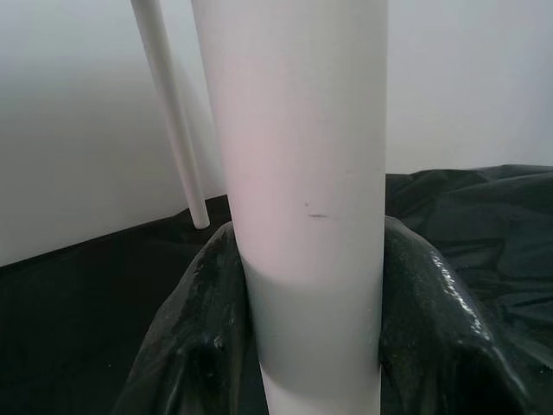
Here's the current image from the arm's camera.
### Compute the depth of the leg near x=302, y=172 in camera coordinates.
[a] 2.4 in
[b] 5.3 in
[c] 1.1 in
[a] 2.4 in

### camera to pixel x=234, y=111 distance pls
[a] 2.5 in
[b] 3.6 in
[a] 2.5 in

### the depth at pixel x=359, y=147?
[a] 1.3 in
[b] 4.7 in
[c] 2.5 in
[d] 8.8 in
[c] 2.5 in

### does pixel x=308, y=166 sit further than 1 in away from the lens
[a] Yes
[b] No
[a] Yes

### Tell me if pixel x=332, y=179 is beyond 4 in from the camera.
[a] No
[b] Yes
[a] No

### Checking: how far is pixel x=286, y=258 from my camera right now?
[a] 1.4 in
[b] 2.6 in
[b] 2.6 in

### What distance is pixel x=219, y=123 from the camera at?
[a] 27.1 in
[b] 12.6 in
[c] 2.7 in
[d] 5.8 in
[c] 2.7 in

